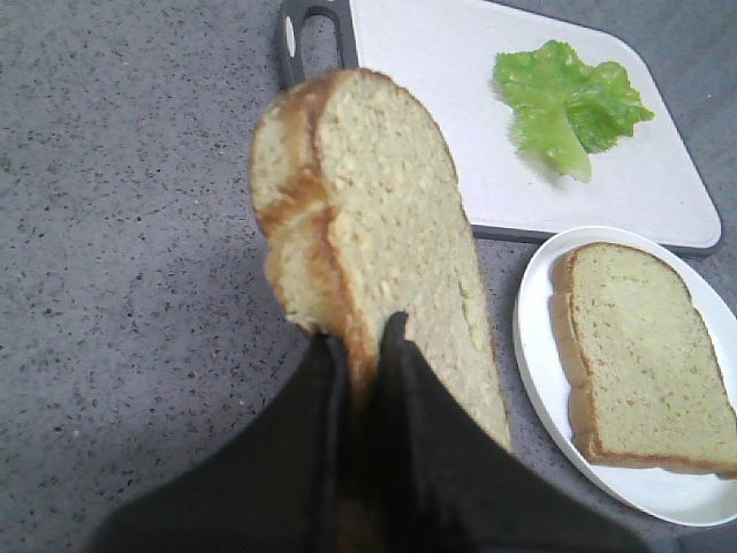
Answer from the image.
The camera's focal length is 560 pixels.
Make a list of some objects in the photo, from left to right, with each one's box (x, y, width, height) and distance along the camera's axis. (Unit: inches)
- white cutting board: [349, 0, 372, 255]; 17.7 in
- green lettuce leaf: [493, 40, 161, 142]; 17.3 in
- white plate: [514, 227, 223, 300]; 12.5 in

